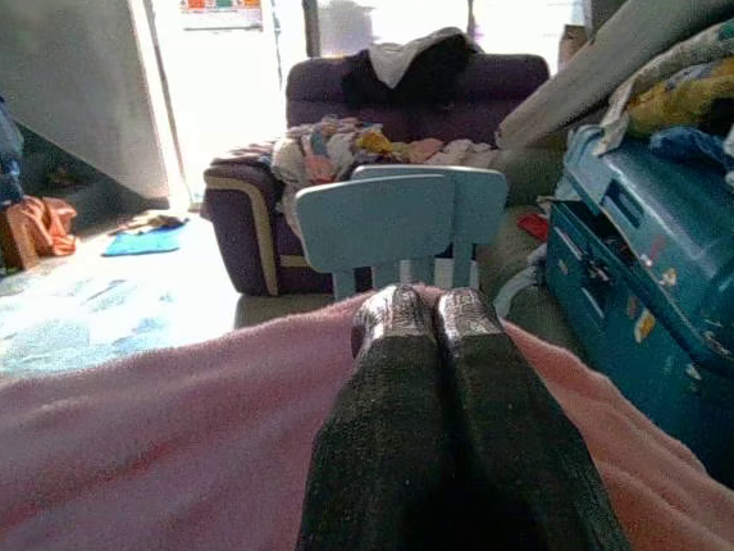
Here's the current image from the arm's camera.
Q1. What's the depth to point x=655, y=455 in cm? No need to be exact.
A1. 12 centimeters

Q2. I'm wondering how far point x=7, y=510 is from point x=655, y=455. Measure in cm. No need to be exact.
A2. 13 centimeters

Q3. What is the depth value of point x=7, y=510 in cm? No need to be exact.
A3. 10 centimeters

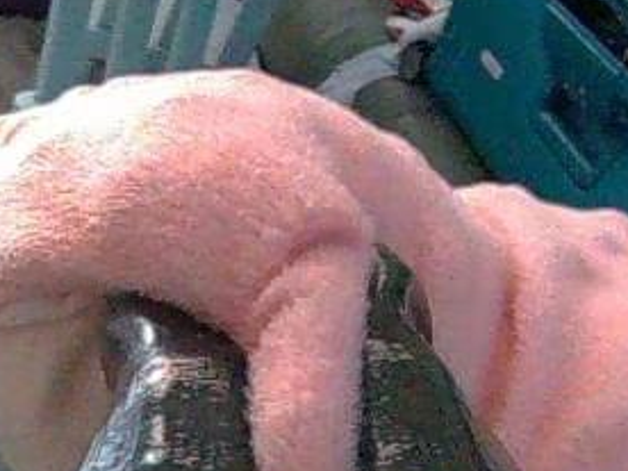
Q4. What's the depth to point x=169, y=260 in cm? No need to be exact.
A4. 8 centimeters

Q5. I'm wondering how far point x=358, y=358 is from point x=410, y=160. Measure in cm. No need to be exact.
A5. 6 centimeters

Q6. What is the depth value of point x=117, y=208 in cm? No need to be exact.
A6. 9 centimeters

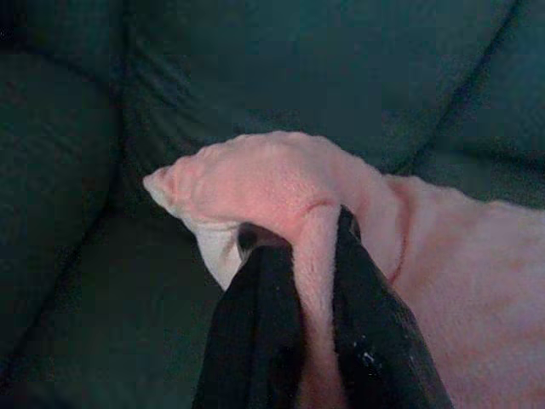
Q7. What's the depth to point x=40, y=233 in cm? No need to be exact.
A7. 32 centimeters

Q8. I'm wondering how far point x=222, y=164 is from point x=150, y=74. Measure in cm. No need to be exact.
A8. 42 centimeters

Q9. What is the depth value of point x=150, y=74 in cm? No need to be exact.
A9. 46 centimeters

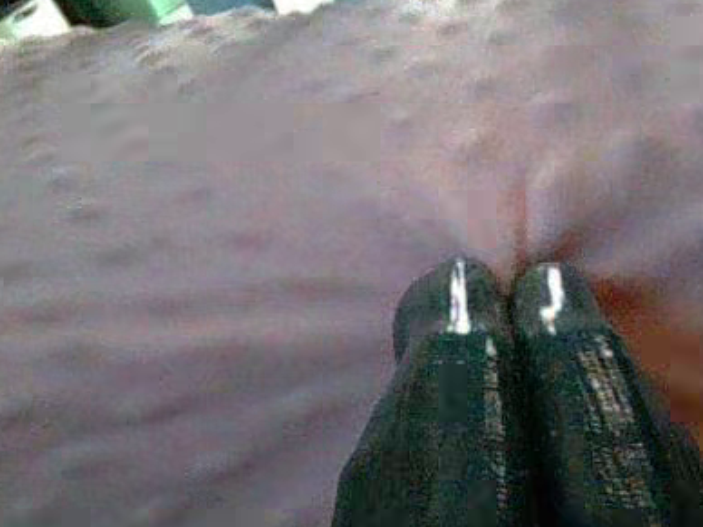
Q10. What's the depth to point x=395, y=73 in cm? No need to be exact.
A10. 18 centimeters

Q11. I'm wondering how far point x=162, y=267 is from point x=499, y=381. Measure in cm. No need to be exact.
A11. 10 centimeters

Q12. What is the depth value of point x=69, y=296 in cm? No need to be exact.
A12. 16 centimeters

